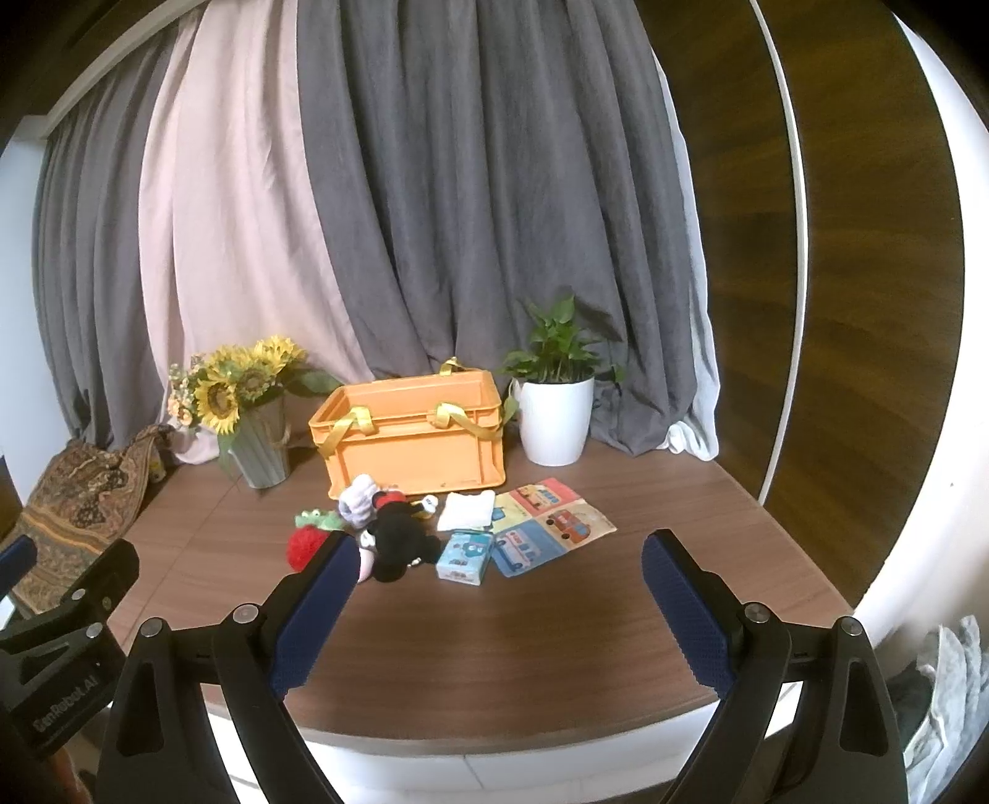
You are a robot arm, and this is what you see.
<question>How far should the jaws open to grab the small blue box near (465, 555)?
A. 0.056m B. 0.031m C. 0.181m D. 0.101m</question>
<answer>A</answer>
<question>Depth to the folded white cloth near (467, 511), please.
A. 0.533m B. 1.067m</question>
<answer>A</answer>
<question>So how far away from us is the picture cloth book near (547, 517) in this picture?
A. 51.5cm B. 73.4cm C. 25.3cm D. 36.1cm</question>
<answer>A</answer>
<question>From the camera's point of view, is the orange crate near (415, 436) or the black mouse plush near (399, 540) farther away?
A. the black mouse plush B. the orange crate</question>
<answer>B</answer>
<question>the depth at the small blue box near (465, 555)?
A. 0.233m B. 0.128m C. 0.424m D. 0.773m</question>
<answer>C</answer>
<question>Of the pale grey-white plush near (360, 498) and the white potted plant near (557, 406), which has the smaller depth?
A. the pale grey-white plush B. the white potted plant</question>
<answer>A</answer>
